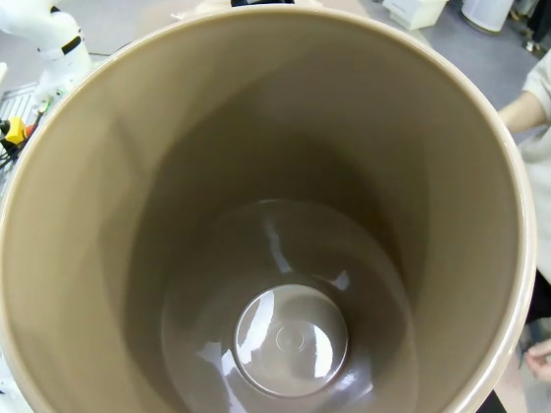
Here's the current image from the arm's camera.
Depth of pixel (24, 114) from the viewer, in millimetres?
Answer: about 818 millimetres
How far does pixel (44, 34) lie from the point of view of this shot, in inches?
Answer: about 24.1 inches
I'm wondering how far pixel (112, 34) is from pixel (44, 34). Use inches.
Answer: about 75.0 inches
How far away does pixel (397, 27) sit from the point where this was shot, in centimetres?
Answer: about 231.0 centimetres
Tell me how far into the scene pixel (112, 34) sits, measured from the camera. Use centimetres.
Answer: about 218.0 centimetres
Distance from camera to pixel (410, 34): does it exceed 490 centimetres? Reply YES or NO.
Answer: NO
